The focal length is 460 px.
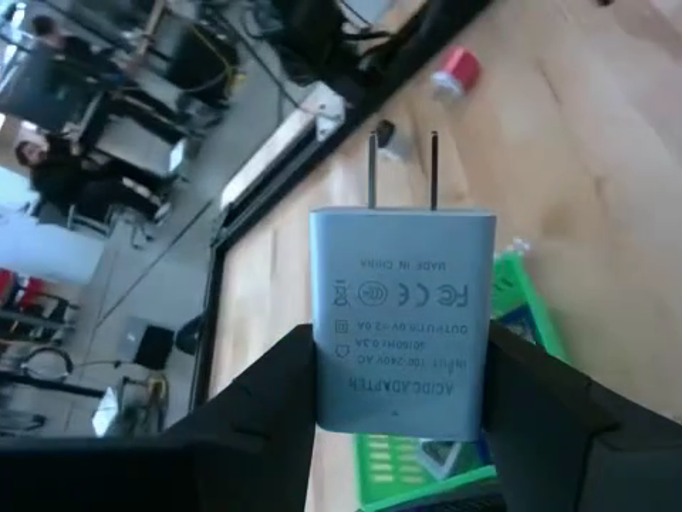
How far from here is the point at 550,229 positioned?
1.039 feet

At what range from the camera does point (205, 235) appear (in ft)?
11.962

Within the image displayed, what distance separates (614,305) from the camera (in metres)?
0.264

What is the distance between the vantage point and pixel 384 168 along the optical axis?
1.660 feet

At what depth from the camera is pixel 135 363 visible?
3213 mm

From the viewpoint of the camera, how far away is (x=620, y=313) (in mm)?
260

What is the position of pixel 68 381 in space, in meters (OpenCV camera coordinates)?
(-1.948, 0.902, 3.337)

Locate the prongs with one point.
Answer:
(434, 172)

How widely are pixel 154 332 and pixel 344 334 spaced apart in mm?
3496

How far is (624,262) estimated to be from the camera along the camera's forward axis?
0.882ft

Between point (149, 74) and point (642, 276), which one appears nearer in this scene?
point (642, 276)

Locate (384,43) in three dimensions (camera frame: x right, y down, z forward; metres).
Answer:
(0.053, -0.258, 0.557)

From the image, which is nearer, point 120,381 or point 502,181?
point 502,181

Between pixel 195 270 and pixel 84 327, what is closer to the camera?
pixel 195 270

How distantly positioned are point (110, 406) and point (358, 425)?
3531 millimetres

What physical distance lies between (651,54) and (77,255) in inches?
206.63

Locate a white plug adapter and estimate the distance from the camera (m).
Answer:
(399,285), 0.090 m

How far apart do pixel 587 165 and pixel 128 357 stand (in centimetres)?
345.1

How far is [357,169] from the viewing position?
0.547 metres
